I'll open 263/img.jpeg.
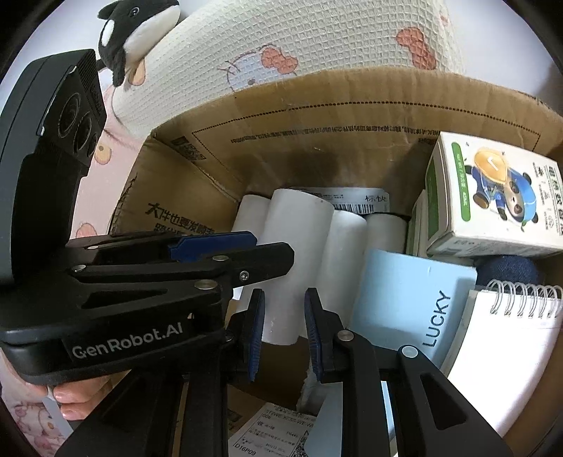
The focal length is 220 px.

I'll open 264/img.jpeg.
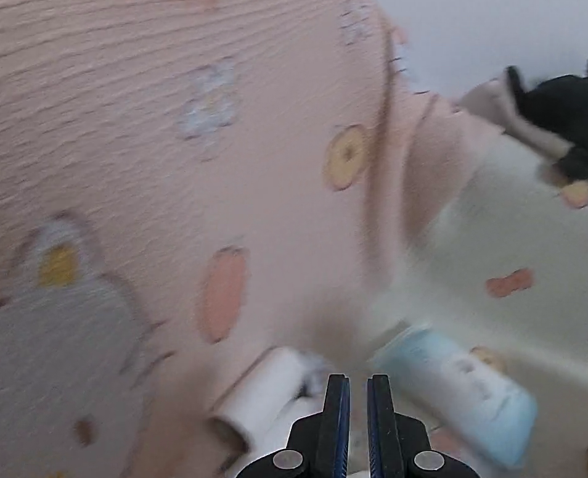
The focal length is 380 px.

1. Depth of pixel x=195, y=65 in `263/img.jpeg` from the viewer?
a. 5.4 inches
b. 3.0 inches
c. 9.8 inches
c. 9.8 inches
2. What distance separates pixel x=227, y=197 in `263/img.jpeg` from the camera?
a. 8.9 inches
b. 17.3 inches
a. 8.9 inches
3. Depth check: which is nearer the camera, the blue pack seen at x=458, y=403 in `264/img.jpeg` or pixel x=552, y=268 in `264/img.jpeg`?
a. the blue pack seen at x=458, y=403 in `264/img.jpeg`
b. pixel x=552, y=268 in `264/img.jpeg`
a. the blue pack seen at x=458, y=403 in `264/img.jpeg`
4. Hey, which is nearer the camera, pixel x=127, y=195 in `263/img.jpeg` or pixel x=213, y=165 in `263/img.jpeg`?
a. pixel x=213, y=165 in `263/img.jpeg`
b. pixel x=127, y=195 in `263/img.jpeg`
b. pixel x=127, y=195 in `263/img.jpeg`
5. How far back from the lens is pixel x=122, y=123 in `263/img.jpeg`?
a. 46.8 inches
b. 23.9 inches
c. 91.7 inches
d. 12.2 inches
d. 12.2 inches
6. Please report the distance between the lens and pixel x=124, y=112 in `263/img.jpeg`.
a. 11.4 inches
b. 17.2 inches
a. 11.4 inches
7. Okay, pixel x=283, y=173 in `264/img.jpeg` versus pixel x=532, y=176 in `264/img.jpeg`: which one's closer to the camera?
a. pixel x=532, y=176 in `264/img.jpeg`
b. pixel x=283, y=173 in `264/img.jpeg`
b. pixel x=283, y=173 in `264/img.jpeg`
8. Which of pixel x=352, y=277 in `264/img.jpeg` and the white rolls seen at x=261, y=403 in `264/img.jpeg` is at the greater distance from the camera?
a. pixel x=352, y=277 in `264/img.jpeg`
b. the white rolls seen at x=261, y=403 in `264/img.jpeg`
a. pixel x=352, y=277 in `264/img.jpeg`
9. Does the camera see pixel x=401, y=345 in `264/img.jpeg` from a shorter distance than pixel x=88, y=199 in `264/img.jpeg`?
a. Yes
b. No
b. No
